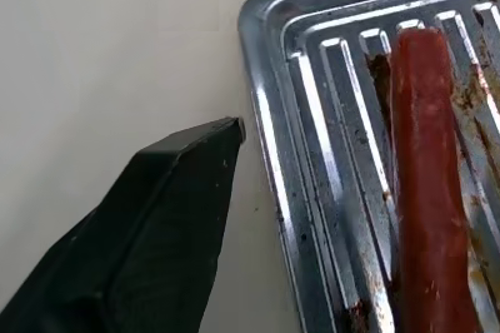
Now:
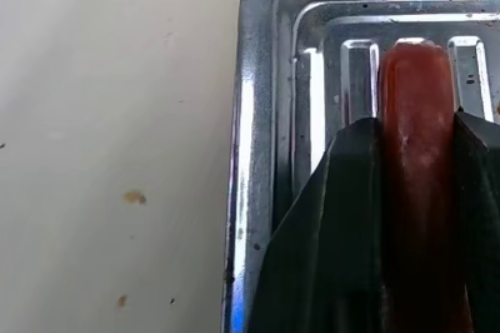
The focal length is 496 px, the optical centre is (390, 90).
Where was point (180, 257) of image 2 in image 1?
[253, 184]
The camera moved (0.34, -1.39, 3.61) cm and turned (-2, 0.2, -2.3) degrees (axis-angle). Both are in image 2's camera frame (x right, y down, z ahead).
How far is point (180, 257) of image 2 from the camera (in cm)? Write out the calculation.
Match in image 1: (253, 184)
Lens distortion: small
With the camera's turn undone = (253, 184) rotated by (2, -0.2, 2.3) degrees = (249, 161)
Parallax in y = 161 − 257 = -96 px
Pixels from centre = 161 − 90 = 71 px
Depth = (focal length × move down − pixels from centre × move ahead) ÷ parallax = (496 × (-1.39) − 71 × 3.61) ÷ (-96) = (-689.44 − 256.31) ÷ (-96) = -945.75 ÷ (-96) = 9.9 cm
